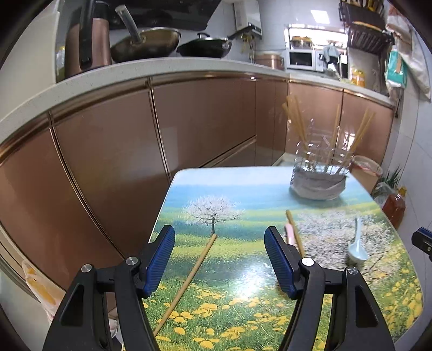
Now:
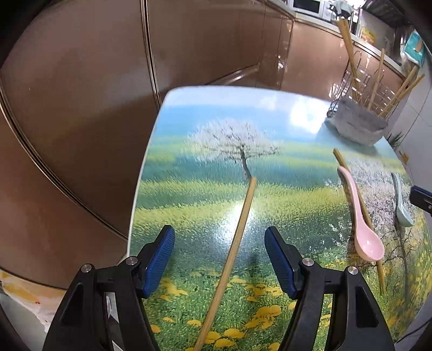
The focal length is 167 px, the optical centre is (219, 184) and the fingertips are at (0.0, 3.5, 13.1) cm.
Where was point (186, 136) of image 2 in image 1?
[182, 208]
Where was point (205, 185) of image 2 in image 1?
[187, 237]
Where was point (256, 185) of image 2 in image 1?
[215, 238]
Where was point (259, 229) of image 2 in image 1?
[211, 261]
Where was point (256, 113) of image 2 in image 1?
[234, 189]
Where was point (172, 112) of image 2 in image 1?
[176, 189]
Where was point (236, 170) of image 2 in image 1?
[207, 230]
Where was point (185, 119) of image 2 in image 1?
[185, 193]
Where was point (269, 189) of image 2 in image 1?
[224, 241]
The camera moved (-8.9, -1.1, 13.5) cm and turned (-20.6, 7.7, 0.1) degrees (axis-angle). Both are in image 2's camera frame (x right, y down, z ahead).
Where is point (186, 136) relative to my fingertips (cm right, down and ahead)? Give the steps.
Same point in image 1: (182, 208)
Lens distortion: small
With the camera's turn undone = (182, 208) rotated by (20.6, -7.7, -0.1) degrees = (157, 147)
Shift in x = 157 - 186 = -29 px
Pixels from centre = 157 - 219 = -62 px
Depth = (focal length * move right - pixels from centre * move ahead) / shift = (167 * (-8.9) - (-62) * 13.5) / (-29) = (-1486.3 - (-837)) / (-29) = -649.3 / (-29) = 22.4 cm
Right of the camera ≈ -4.6 cm
Down from the camera ≈ -6.7 cm
From the fingertips = (right, down, depth) - fingertips = (-4.6, -6.7, 22.4) - (0.0, 3.5, 13.1) = (-4.6, -10.2, 9.3) cm
Would closing now pinch that exact spot? no
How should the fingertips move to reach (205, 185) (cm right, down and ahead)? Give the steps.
Same point in image 1: (187, 237)
Lens distortion: small
With the camera's turn undone = (187, 237) rotated by (20.6, -7.7, -0.1) degrees = (165, 176)
Shift in x = 165 - 205 = -40 px
Pixels from centre = 165 - 219 = -54 px
Depth = (focal length * move right - pixels from centre * move ahead) / shift = (167 * (-8.9) - (-54) * 13.5) / (-40) = (-1486.3 - (-729)) / (-40) = -757.3 / (-40) = 18.9 cm
Right of the camera = (x - centre x) * depth / focal length = (205 - 219) * 18.9 / 167 = -1.6 cm
Down from the camera = (y - centre y) * depth / focal length = (185 - 184) * 18.9 / 167 = 0.1 cm
From the fingertips = (right, down, depth) - fingertips = (-1.6, 0.1, 18.9) - (0.0, 3.5, 13.1) = (-1.6, -3.4, 5.8) cm
Would closing now pinch that exact spot? no
